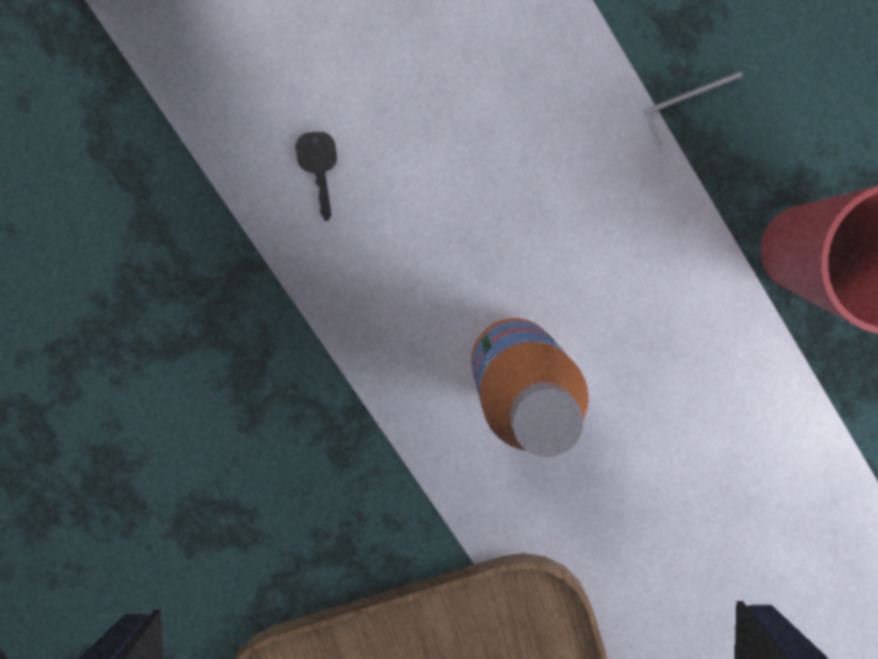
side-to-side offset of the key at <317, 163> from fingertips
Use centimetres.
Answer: 7.4 centimetres to the left
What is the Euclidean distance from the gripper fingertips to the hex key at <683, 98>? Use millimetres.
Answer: 386 millimetres
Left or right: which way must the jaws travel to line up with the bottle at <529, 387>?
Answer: right
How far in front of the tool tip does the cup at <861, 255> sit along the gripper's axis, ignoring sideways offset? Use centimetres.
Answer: 31.8 centimetres
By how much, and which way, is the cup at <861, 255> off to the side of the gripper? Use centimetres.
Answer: 23.6 centimetres to the right
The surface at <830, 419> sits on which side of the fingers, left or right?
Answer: right
